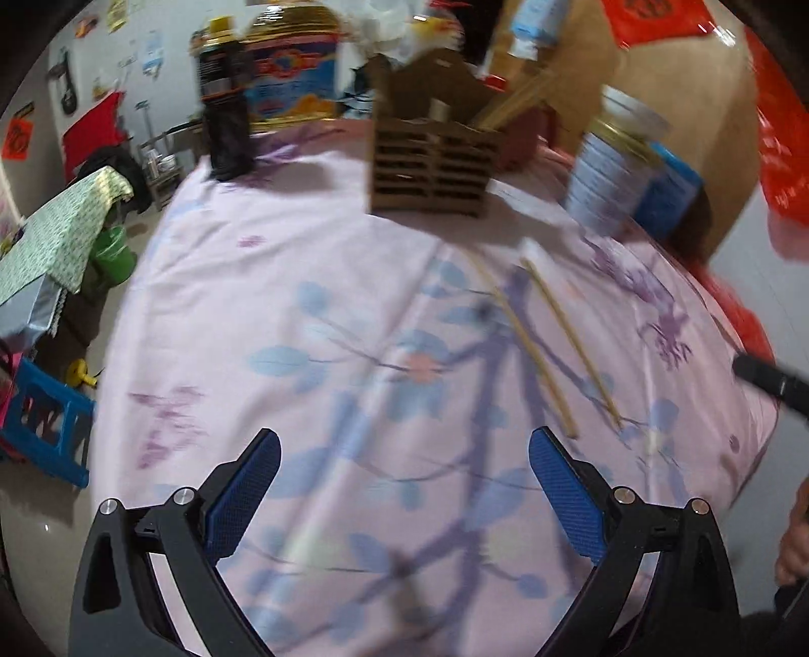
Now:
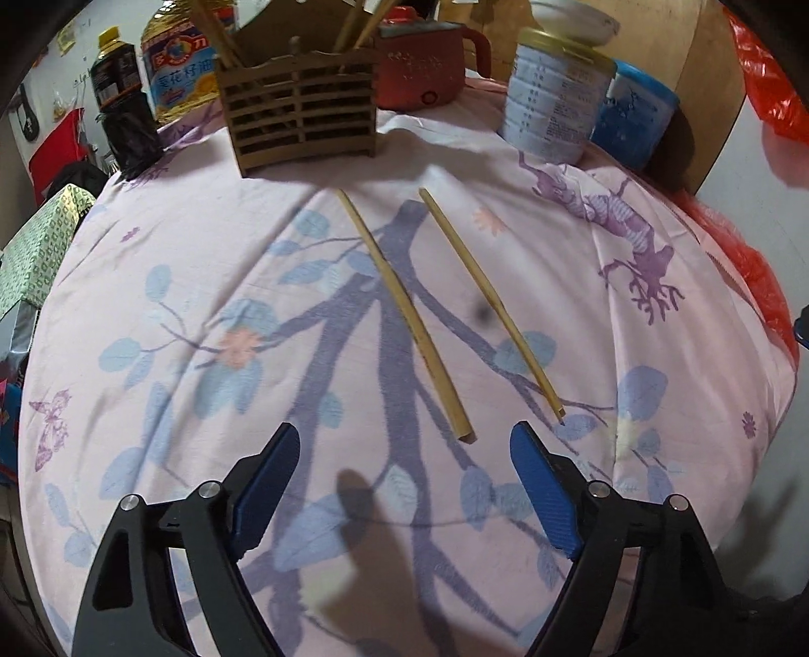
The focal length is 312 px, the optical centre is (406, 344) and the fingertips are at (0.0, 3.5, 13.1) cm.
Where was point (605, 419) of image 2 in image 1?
[644, 431]
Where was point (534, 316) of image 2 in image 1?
[603, 362]
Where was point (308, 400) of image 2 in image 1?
[481, 410]
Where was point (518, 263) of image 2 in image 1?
[591, 324]
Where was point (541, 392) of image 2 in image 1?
[609, 411]
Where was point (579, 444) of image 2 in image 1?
[631, 444]
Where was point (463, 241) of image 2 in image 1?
[560, 306]
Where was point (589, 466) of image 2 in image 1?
[637, 458]
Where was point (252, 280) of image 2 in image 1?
[420, 315]
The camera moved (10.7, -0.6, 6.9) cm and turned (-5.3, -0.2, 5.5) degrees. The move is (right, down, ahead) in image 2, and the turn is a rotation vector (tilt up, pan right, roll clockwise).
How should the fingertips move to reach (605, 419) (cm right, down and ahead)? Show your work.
Same point in image 1: (644, 431)
Lens distortion: too large to triangulate
Estimated depth ≈ 15.4 cm
Right of the camera ≈ 11.9 cm
Down from the camera ≈ 4.5 cm
From the fingertips = (right, down, depth) − fingertips = (11.9, 4.5, 15.4) − (0.0, 3.5, 13.1) = (11.9, 1.0, 2.3) cm
Is that point where the fingertips would close? no
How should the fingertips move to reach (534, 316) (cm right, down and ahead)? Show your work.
Same point in image 1: (603, 362)
Lens distortion: too large to triangulate
Estimated depth ≈ 18.6 cm
Right of the camera ≈ 8.1 cm
Down from the camera ≈ -1.8 cm
From the fingertips = (right, down, depth) − fingertips = (8.1, -1.8, 18.6) − (0.0, 3.5, 13.1) = (8.1, -5.3, 5.5) cm
Is that point where the fingertips would close? no
